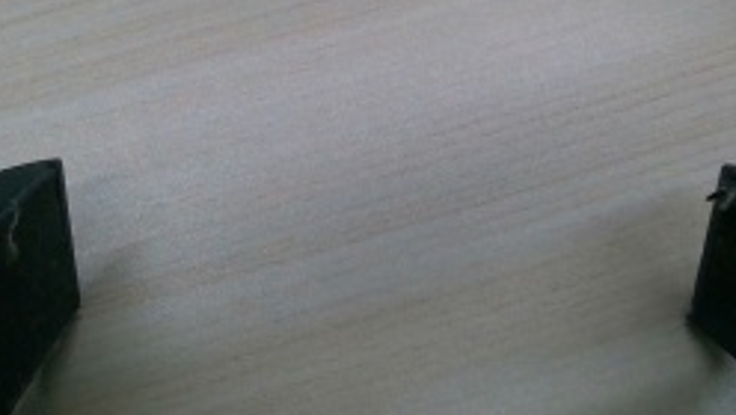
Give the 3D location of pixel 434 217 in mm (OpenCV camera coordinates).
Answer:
(11, 1, 107)

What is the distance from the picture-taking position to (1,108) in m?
0.110

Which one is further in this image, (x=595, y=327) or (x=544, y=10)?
(x=544, y=10)

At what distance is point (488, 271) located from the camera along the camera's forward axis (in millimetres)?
104

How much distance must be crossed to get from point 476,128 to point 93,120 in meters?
0.067

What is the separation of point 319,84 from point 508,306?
0.050m

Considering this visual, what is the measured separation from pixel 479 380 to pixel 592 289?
23mm

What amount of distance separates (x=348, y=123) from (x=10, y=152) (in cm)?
5.9

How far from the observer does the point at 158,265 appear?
0.333ft

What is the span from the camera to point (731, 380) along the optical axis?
0.100m

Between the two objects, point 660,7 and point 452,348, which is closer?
point 452,348

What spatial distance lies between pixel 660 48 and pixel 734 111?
0.055ft

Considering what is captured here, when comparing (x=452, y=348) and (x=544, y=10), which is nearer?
(x=452, y=348)

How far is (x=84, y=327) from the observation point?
9.8 centimetres

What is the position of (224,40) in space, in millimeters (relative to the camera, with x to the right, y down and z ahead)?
(-27, -31, 117)

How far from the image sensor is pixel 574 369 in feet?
0.326

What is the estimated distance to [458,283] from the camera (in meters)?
0.103

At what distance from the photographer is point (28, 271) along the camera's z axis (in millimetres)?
74

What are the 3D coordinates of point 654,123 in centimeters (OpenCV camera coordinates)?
(5.0, -1.5, 11.5)

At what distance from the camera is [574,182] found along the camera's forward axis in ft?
0.360
